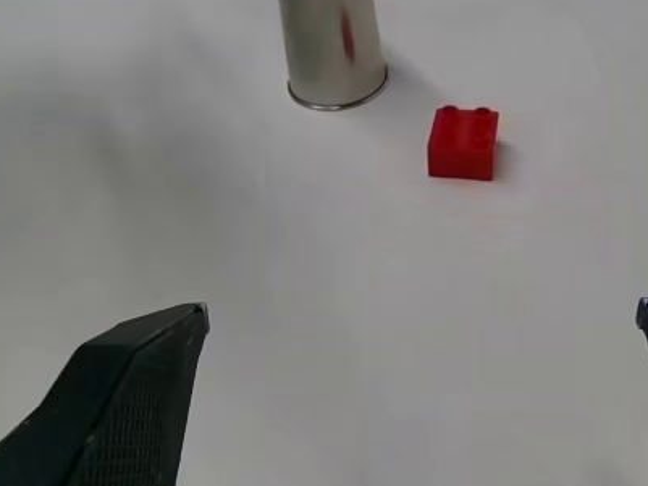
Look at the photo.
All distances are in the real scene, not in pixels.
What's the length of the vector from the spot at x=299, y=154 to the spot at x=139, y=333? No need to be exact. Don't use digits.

two hundred fifty-nine millimetres

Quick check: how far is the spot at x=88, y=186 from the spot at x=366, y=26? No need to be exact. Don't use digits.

one hundred seventy-one millimetres

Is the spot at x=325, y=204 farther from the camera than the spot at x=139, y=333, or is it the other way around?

the spot at x=325, y=204

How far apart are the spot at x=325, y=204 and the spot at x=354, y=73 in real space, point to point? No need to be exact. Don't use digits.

eighty-nine millimetres

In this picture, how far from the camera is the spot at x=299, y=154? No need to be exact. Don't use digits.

three hundred thirty-six millimetres

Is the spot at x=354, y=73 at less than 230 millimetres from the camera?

no

